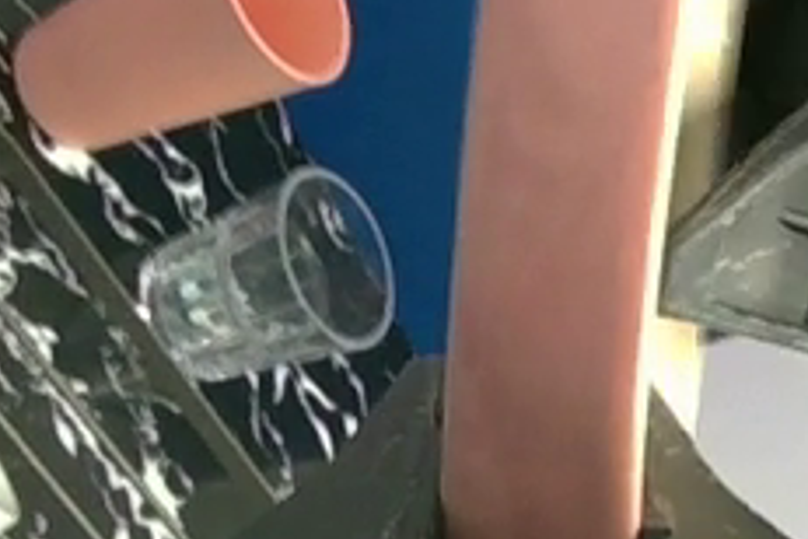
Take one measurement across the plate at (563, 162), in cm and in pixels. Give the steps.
True size ≈ 1.5 cm
Edge pixels: (465, 150), (666, 175)
Apparent size = √((666 - 465)² + (175 - 150)²) = 203 px
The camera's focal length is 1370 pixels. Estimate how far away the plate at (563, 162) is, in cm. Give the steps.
Depth = focal length × true size / apparent size = 1370 × 1.5 / 203 = 10.1 cm
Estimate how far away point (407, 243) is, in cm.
79.7
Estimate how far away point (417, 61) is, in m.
0.755
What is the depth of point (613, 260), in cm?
9.3
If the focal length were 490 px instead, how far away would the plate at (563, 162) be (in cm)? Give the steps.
Depth = focal length × true size / apparent size = 490 × 1.5 / 203 = 3.6 cm
